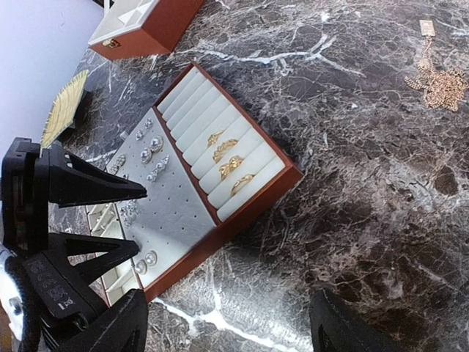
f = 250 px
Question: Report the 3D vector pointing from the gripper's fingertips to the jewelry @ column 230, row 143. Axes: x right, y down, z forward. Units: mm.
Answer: (2, -75, 80)

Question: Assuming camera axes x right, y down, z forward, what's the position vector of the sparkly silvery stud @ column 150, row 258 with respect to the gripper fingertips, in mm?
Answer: (-60, 11, 88)

